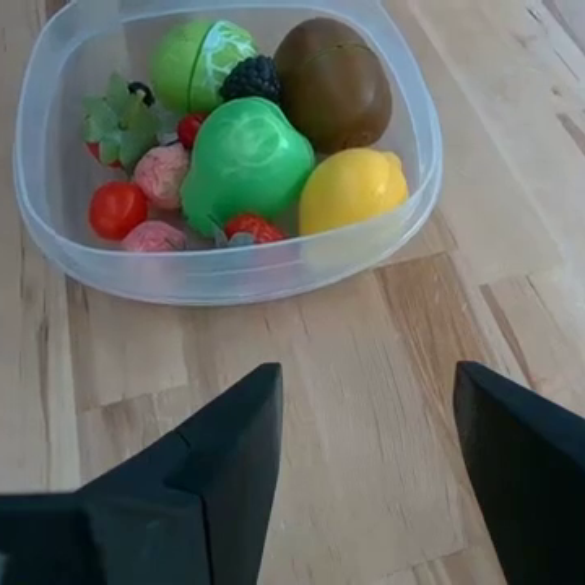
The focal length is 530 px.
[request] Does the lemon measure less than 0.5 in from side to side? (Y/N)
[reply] N
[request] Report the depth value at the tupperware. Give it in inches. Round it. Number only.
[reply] 8
